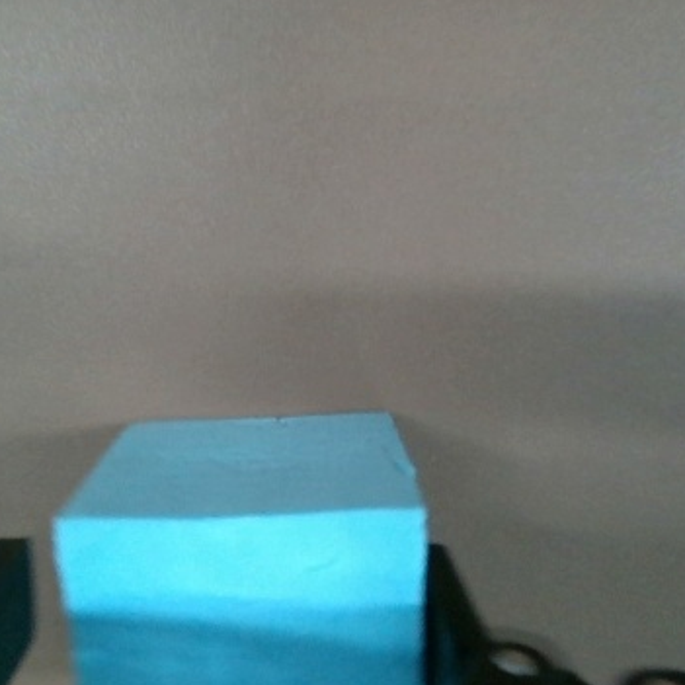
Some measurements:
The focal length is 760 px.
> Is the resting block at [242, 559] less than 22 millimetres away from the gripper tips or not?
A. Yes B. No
B
